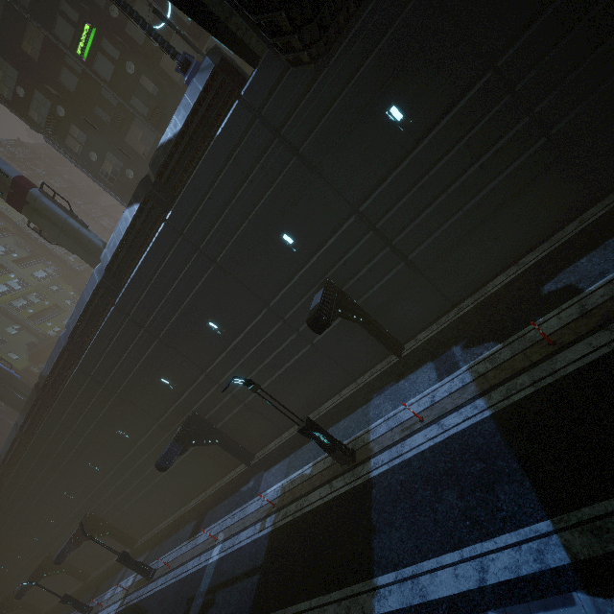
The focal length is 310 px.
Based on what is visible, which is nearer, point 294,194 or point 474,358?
point 474,358

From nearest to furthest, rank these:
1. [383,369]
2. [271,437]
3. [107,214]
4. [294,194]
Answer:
1. [294,194]
2. [383,369]
3. [271,437]
4. [107,214]

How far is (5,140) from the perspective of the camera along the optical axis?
58.6 meters

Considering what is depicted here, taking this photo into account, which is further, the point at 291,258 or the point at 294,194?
the point at 291,258

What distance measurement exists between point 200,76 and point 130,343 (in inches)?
540

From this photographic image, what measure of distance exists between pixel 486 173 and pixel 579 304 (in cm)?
535

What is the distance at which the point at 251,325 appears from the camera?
50.4ft

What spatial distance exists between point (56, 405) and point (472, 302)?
1025 inches

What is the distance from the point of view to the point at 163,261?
1481cm

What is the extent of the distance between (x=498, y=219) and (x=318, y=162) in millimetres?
7133

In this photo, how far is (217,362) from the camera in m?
16.8

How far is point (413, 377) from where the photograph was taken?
12.2 m

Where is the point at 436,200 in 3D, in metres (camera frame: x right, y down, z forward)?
(4.90, -4.03, 11.66)

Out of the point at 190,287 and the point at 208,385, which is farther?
the point at 208,385

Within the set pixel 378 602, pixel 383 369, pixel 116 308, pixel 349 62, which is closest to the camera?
pixel 378 602

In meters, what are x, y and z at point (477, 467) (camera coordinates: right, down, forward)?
(4.28, 4.04, 7.71)

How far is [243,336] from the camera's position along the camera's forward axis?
15703 millimetres

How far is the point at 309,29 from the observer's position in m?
7.64

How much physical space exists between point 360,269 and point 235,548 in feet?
45.3

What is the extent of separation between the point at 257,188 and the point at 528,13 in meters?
9.97

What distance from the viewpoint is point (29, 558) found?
34188 mm

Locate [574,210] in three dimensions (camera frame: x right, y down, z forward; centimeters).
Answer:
(966, -349, 1110)

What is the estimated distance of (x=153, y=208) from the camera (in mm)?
14227
